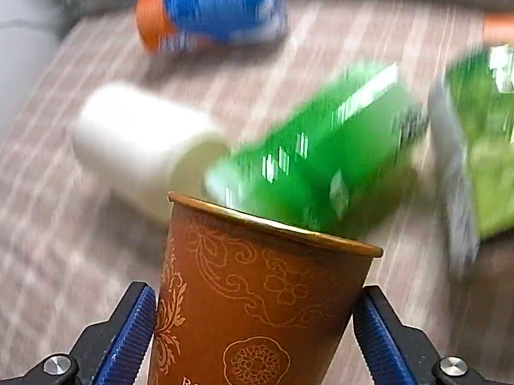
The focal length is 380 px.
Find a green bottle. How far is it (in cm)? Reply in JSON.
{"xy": [308, 173], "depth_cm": 17.8}
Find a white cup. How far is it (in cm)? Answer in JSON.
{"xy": [147, 145], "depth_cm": 21.0}
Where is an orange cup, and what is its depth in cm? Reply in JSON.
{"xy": [256, 298], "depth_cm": 8.8}
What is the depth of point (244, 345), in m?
0.089
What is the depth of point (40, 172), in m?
0.346
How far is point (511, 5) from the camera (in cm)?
22.5
